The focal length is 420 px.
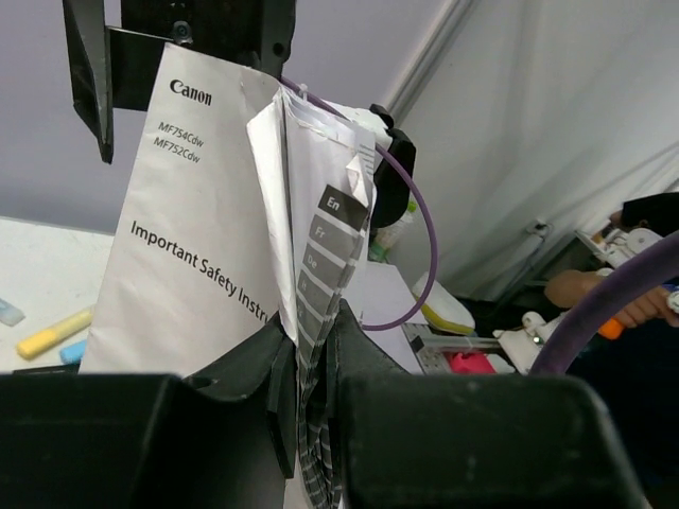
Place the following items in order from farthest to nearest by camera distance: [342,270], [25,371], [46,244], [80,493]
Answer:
[46,244] → [25,371] → [342,270] → [80,493]

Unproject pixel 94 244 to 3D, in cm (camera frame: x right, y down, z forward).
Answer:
(-40.8, -2.4, 71.4)

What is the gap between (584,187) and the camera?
7.341 ft

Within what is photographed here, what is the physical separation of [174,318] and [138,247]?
3.9 centimetres

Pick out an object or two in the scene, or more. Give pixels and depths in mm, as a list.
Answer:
- booklet (181, 244): 188 mm

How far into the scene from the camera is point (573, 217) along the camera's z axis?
2460mm

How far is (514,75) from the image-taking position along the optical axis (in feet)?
3.050

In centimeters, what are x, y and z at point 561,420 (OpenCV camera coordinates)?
(1.8, 1.2, 3.2)

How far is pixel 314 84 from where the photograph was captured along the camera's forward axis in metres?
0.705

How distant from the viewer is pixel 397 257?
4.468 ft

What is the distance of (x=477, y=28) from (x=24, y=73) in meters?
0.769

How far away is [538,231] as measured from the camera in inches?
95.74

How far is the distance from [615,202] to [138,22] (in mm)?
2908

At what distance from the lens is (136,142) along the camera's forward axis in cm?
70.2

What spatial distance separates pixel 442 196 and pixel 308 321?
3.619 ft

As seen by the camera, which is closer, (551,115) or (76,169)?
(76,169)

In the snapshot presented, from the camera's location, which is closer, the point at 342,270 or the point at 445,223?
the point at 342,270

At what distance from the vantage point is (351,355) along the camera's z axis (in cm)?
8.9
